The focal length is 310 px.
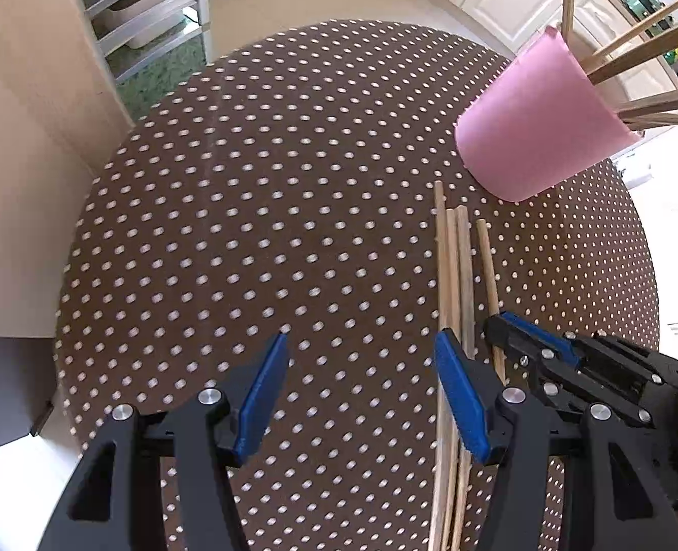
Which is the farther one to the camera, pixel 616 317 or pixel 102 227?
pixel 616 317

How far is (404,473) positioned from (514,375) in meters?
0.096

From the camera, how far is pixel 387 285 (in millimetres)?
166

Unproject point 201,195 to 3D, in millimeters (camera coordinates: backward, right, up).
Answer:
(-154, -75, 42)

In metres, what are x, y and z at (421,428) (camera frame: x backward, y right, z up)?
(-0.160, 0.046, -0.088)

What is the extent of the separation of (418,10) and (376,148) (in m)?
1.570

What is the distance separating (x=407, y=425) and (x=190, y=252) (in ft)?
0.493

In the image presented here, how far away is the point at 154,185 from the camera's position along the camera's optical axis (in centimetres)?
15.0

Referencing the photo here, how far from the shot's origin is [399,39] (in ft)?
0.650

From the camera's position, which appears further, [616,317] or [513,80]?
[616,317]

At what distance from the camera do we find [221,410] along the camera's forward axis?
7.6cm

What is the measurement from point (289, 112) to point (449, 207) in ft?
0.378

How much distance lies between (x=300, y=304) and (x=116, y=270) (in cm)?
10.5

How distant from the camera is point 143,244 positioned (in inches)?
5.71

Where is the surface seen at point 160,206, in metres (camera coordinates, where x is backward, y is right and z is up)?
(-0.149, -0.099, 0.036)

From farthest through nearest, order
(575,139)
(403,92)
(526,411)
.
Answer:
1. (403,92)
2. (575,139)
3. (526,411)

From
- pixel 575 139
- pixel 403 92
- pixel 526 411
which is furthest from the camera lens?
pixel 403 92

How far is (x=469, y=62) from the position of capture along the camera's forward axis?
0.682 feet

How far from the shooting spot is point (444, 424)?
0.532 ft

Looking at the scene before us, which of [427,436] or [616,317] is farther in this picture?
[616,317]

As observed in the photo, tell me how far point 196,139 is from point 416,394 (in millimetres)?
192

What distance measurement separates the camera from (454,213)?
182 millimetres

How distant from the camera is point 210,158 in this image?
15.7 cm
